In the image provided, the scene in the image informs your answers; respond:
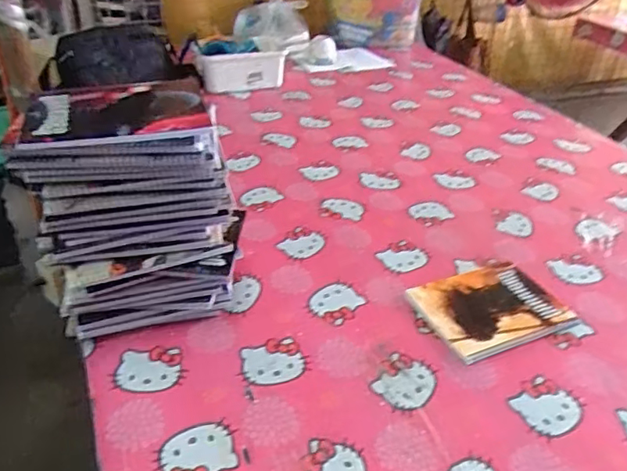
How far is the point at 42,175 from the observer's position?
0.590 m

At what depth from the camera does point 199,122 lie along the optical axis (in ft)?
2.044

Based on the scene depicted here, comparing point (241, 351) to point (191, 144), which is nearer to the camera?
point (191, 144)

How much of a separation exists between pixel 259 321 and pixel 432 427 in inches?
10.64

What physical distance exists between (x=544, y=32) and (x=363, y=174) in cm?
177.6

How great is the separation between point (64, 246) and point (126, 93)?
0.198 meters

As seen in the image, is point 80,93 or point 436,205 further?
point 436,205

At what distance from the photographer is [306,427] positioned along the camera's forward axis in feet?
2.047

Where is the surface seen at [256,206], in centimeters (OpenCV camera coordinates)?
(-10.5, -5.4, 102.6)

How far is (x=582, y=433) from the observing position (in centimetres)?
63.2

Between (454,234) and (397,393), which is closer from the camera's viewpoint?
(397,393)

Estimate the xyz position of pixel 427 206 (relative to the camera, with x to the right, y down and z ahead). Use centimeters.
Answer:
(21.2, -5.3, 103.3)

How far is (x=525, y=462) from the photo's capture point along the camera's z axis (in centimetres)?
60.0

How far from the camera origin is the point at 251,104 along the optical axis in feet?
4.937

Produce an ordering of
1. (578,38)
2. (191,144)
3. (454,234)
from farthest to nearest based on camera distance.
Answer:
1. (578,38)
2. (454,234)
3. (191,144)

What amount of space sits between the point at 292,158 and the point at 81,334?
2.002 feet

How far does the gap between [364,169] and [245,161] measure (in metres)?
0.250

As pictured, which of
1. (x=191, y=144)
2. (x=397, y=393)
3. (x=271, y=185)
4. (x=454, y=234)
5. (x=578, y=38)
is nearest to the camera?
(x=191, y=144)

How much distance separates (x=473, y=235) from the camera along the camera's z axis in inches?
38.10

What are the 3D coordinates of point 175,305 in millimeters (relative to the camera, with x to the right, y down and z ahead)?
(-182, 93, 733)

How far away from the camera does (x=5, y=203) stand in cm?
187.4

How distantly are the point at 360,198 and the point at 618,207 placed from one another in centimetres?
49.1

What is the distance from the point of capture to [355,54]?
1.882 metres
